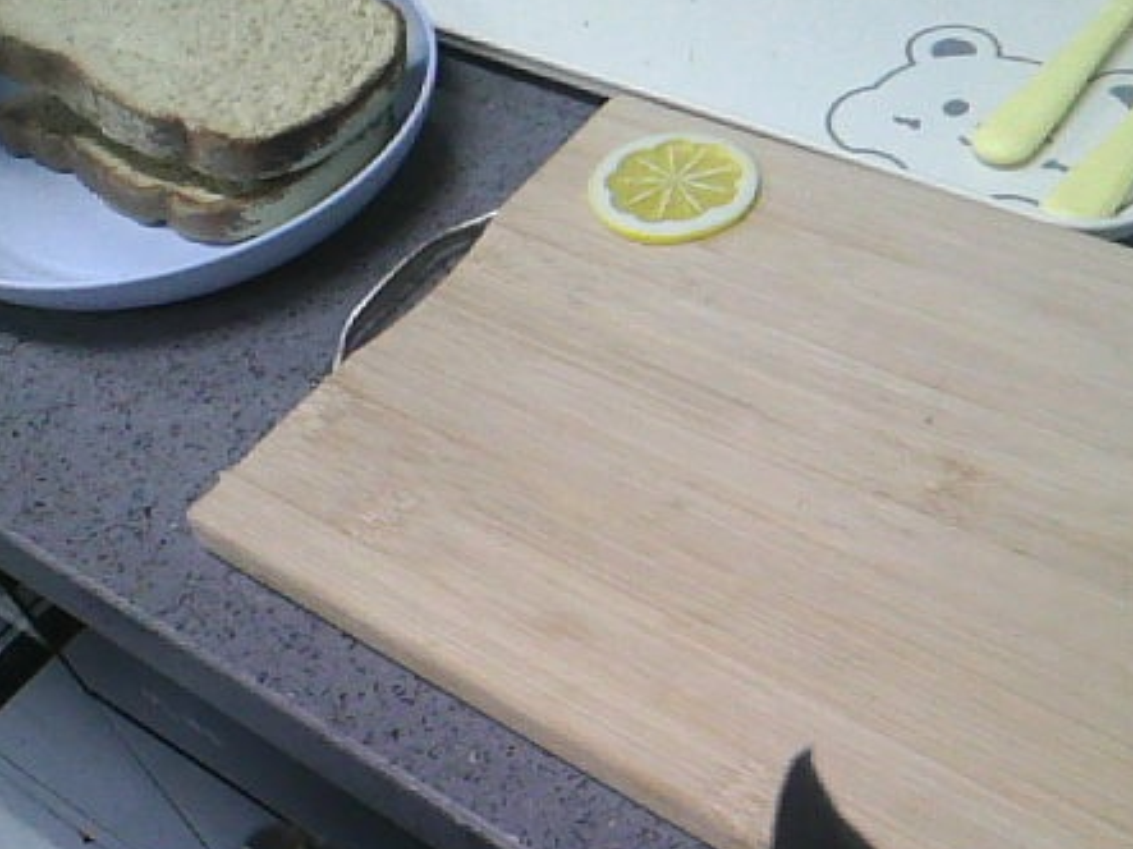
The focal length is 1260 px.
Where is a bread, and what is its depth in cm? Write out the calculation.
Location: (234, 80)
Opposite edges: (24, 81), (397, 81)
Span in pixels = 397 - 24 = 373 px
Real span ≈ 13.8 cm
Depth = focal length · real span / span in pixels = 1260 · 13.8 / 373 = 46.6 cm
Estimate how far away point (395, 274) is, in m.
0.447
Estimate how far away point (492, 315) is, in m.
0.414
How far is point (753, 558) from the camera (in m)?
0.344
